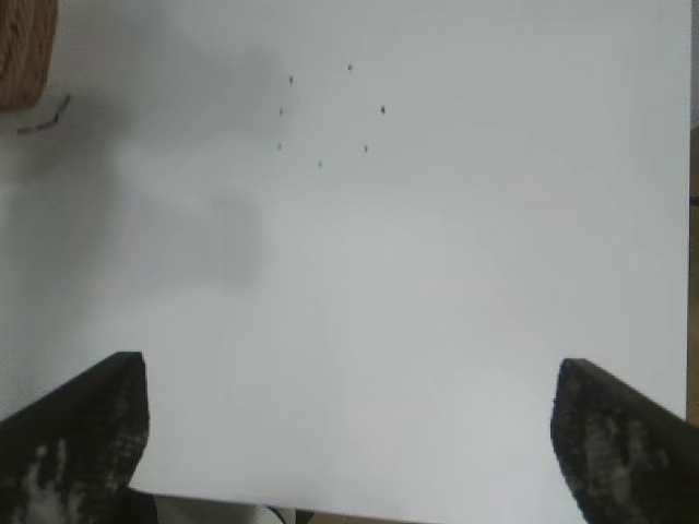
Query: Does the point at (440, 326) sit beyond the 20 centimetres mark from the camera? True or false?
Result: true
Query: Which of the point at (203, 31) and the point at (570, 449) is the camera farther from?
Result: the point at (203, 31)
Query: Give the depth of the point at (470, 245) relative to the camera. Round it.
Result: 41 centimetres
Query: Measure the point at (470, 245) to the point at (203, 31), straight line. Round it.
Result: 26 centimetres
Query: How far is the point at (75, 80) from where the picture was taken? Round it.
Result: 43 centimetres
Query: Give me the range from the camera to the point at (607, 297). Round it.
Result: 41 centimetres
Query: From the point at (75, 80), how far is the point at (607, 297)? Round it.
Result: 42 centimetres
